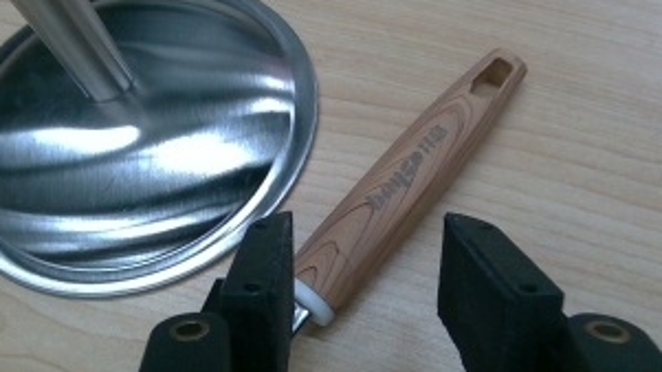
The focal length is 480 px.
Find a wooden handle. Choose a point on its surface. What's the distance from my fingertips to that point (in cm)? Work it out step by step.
Where the fingertips would meet: at (364, 247), depth ≈ 11.2 cm
Wooden handle: at (352, 243), depth ≈ 14.1 cm
Forward = object depth - fingertip depth = 14.1 - 11.2 = 2.9 cm
Right of the fingertips ≈ -0.1 cm
Down from the fingertips ≈ 0.0 cm
Straight-line distance = sqrt(forward^2 + right^2 + down^2) = sqrt(2.9^2 + (-0.1)^2 + 0.0^2) = 2.9 cm
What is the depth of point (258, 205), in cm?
16.6
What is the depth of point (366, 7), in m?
0.203
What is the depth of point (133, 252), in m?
0.163
